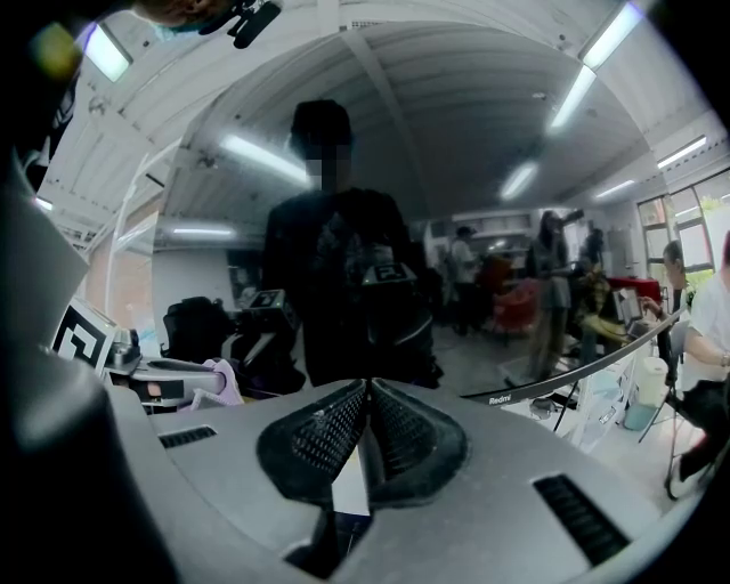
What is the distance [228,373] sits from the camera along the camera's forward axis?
0.158m

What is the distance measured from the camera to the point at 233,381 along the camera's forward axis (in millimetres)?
155

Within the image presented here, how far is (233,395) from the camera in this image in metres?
0.141
